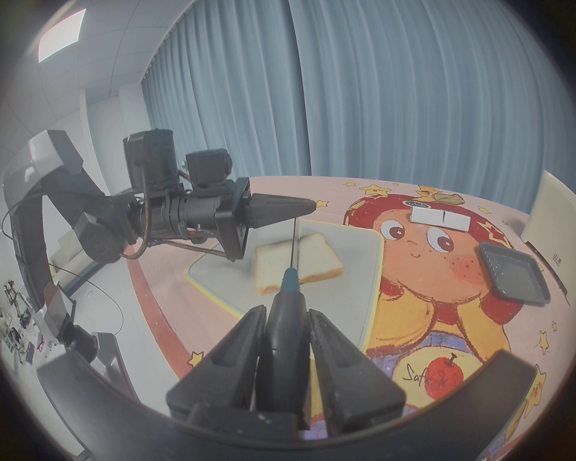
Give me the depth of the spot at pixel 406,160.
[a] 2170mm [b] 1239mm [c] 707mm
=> [c] 707mm
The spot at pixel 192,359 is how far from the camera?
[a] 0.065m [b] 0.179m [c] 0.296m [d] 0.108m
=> [d] 0.108m
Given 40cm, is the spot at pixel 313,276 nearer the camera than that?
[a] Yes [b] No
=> [a] Yes
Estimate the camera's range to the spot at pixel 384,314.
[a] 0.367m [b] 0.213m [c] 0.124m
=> [c] 0.124m
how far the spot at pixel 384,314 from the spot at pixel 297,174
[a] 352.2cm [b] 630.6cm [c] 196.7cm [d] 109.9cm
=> [d] 109.9cm
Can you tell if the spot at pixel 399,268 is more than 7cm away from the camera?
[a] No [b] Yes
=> [b] Yes
